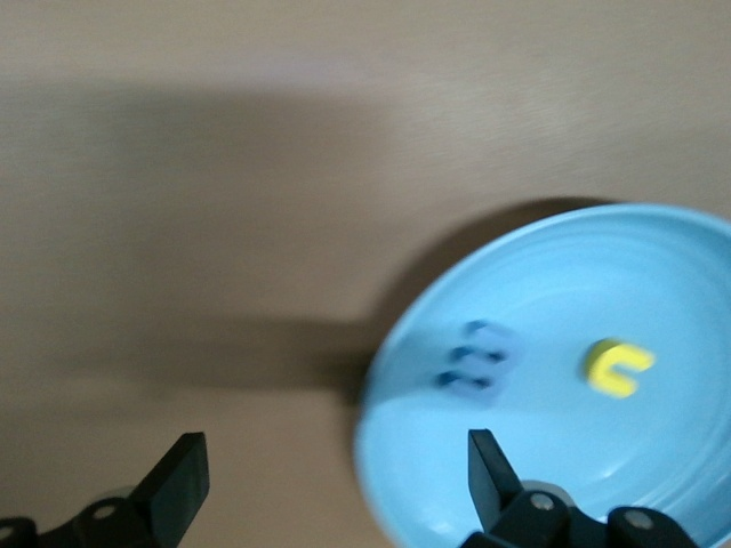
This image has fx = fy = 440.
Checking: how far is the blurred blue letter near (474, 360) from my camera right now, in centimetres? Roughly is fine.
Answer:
Approx. 19 cm
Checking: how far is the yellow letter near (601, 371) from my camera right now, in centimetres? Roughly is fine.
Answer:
Approx. 20 cm
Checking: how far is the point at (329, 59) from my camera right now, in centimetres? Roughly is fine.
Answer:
Approx. 16 cm
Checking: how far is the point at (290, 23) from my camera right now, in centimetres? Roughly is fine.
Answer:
Approx. 16 cm
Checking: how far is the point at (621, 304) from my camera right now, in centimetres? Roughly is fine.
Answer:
Approx. 19 cm
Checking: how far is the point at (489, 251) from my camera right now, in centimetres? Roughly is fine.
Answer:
Approx. 16 cm
